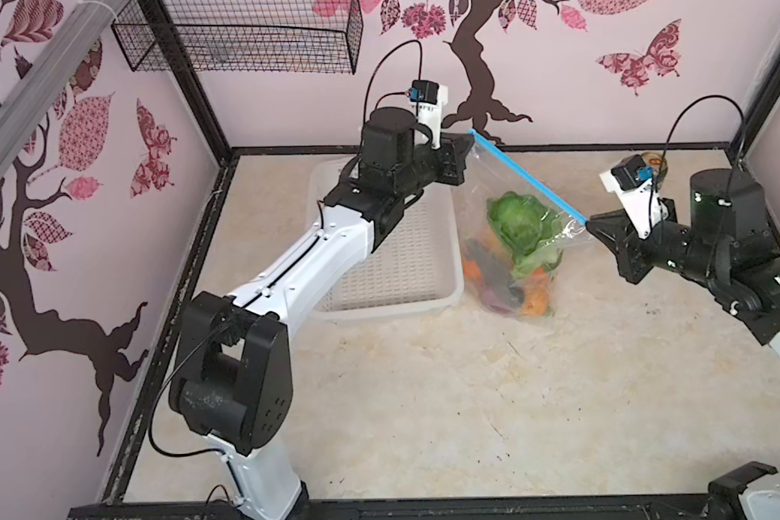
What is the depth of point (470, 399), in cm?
88.5
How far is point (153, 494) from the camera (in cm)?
80.4
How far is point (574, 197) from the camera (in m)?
0.764
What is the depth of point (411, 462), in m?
0.825
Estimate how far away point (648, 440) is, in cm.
84.7
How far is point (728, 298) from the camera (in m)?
0.532
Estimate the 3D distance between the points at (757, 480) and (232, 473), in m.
0.603
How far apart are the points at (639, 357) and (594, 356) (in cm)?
7.5
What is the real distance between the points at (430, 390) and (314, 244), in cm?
43.9
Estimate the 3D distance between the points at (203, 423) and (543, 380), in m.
0.568
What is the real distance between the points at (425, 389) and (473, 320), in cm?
14.9
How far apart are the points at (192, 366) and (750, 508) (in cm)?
63.2
